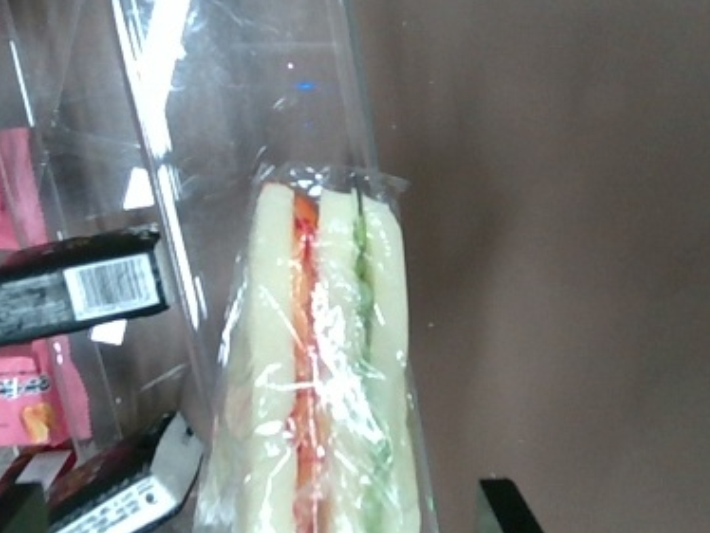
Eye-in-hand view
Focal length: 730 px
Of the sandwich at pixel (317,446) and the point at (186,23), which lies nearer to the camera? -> The sandwich at pixel (317,446)
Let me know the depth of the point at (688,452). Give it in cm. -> 44.6 cm
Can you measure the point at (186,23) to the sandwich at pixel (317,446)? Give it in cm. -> 15.4 cm
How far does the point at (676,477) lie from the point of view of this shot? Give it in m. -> 0.450 m
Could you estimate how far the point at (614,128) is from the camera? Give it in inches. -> 15.5 in
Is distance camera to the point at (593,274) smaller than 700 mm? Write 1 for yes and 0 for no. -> 1
